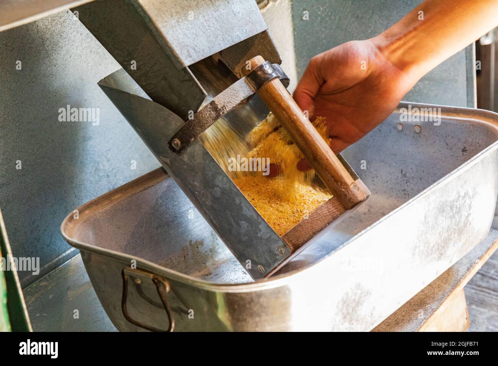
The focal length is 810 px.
The true width of the metal bracket near (x=225, y=104) is 0.021 meters.
The real-world width of the wooden handle near (x=308, y=141) is close to 0.028 meters.
The metal bracket near (x=225, y=104) appears at a camera distance of 0.868 meters.
The range from the camera to the tub handle near (x=161, y=293) is 0.793 meters.
Measured from the camera, the wooden handle near (x=308, y=141) is 0.905 meters away.
